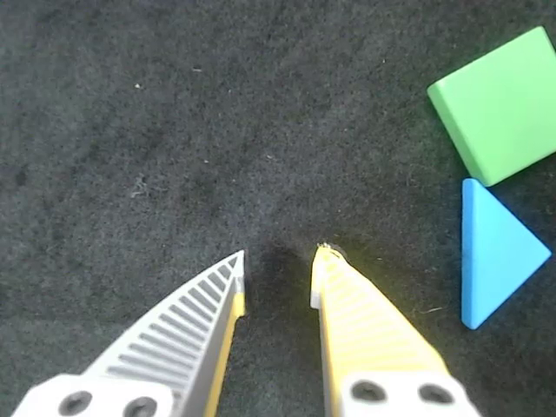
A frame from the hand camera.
Is the spot at pixel [261, 77] located more distant from the camera compared to the spot at pixel [360, 300]? Answer: yes
Looking at this photo, what's the depth of the blue triangle at [494, 252]? (in inches) Answer: 4.7 inches
Estimate depth: the green square at [499, 104]. (in inches) Answer: 4.5 inches
What's the depth of the spot at pixel [301, 139] in this frame? (in inches) Answer: 5.0 inches
distance from camera to the spot at pixel [67, 183]? (in inches) Answer: 5.2 inches
